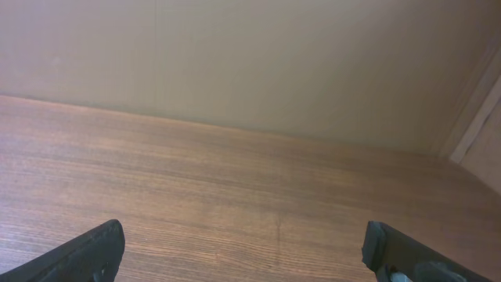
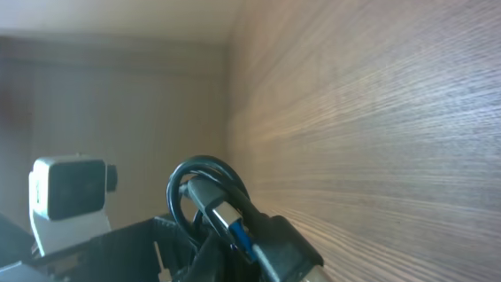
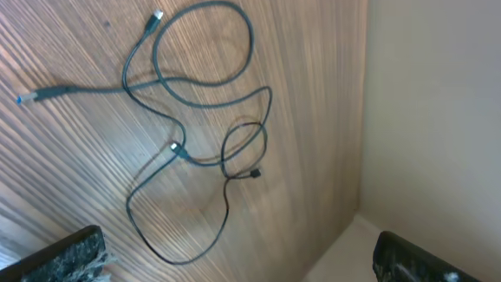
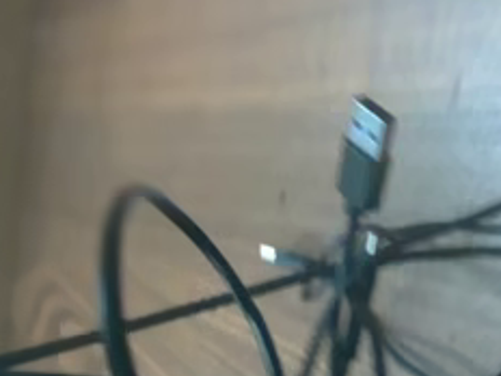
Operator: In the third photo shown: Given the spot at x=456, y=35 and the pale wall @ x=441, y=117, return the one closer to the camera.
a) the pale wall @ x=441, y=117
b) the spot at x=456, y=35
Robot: b
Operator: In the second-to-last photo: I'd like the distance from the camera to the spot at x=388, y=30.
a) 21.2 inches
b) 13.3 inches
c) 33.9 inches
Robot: a
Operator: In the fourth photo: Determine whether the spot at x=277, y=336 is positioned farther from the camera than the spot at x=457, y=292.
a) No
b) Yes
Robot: b
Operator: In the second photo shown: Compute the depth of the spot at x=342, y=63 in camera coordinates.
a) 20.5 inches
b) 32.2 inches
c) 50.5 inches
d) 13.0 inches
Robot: d
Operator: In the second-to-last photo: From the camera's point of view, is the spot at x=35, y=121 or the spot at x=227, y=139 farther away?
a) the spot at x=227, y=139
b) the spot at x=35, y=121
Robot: a
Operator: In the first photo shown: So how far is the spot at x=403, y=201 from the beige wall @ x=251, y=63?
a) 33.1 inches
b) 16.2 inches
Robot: b
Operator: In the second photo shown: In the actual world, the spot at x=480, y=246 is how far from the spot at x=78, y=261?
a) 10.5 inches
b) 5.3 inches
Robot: a
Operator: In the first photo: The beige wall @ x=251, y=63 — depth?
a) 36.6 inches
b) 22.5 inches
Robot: b
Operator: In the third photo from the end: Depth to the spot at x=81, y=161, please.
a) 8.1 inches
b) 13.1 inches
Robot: a
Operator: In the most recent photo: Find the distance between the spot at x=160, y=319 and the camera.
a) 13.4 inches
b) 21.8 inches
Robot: b
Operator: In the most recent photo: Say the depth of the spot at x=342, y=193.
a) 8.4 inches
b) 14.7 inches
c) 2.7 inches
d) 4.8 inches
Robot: b
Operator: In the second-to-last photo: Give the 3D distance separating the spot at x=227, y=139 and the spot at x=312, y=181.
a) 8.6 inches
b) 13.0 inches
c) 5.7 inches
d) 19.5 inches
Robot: b
